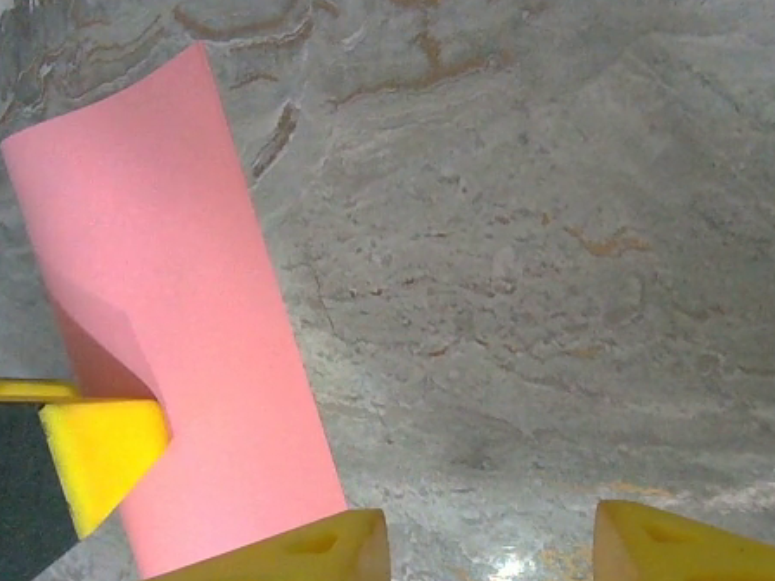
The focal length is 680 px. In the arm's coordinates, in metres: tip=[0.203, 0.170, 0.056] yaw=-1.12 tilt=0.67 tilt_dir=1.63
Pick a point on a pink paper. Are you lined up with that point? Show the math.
Pink paper: pixel (142, 225)
Going straight down, the gripper lands at: (625, 432)
Gap right in the image: about -0.151 m
Gap up in the image: about 0.032 m
Image right, in the arm's axes = (cos(yaw), sin(yaw)) = (cos(-1.12), sin(-1.12)) = (0.436, -0.900)
Image up, in the arm's axes = (-sin(yaw), cos(yaw)) = (0.900, 0.436)
Move = gap right * image right + gap up * image up = -0.151 * (0.436, -0.900) + 0.032 * (0.900, 0.436) = (-0.037, 0.150) m
Target = tip + move = (0.203, 0.170) + (-0.037, 0.150) = (0.166, 0.320) m
Distance to move = sqrt((-0.037)^2 + 0.150^2) = 0.154 m
Lined up (within 0.02 m)? 0.154 >= 0.02, so no
